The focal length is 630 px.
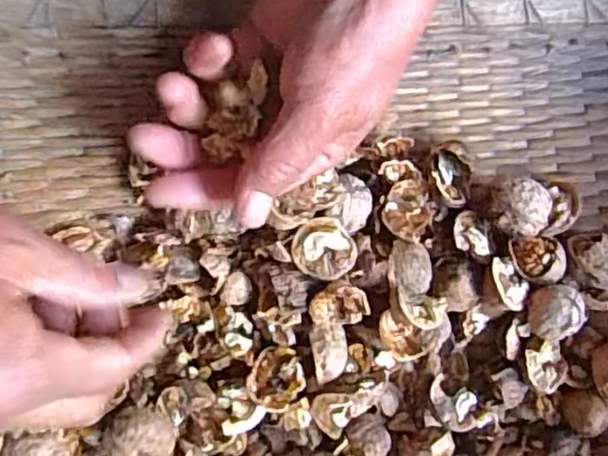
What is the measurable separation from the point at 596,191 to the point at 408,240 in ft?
0.402

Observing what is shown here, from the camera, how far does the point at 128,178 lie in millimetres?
321

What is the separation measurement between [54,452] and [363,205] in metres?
0.186

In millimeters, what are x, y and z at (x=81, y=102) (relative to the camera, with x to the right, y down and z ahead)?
(-100, -59, 308)

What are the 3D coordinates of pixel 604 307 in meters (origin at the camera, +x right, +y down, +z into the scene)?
(0.166, 0.044, 0.325)

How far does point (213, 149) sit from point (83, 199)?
86mm

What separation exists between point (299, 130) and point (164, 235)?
0.109 m

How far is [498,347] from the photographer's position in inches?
13.59

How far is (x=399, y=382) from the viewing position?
0.355 metres

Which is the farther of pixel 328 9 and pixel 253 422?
pixel 253 422

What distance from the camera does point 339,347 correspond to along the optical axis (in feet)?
1.067

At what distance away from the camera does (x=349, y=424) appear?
0.335 m

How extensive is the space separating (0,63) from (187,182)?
0.344 feet

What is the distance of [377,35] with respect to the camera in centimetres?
23.1

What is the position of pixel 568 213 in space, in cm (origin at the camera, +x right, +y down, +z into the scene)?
(14.6, -0.8, 32.6)

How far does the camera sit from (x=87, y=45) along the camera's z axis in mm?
297

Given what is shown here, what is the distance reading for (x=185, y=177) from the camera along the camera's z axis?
0.265 m

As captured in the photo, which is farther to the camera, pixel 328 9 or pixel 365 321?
pixel 365 321

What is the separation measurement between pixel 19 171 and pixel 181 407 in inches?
5.35

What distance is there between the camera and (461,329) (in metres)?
0.345

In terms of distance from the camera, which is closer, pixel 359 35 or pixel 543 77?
pixel 359 35
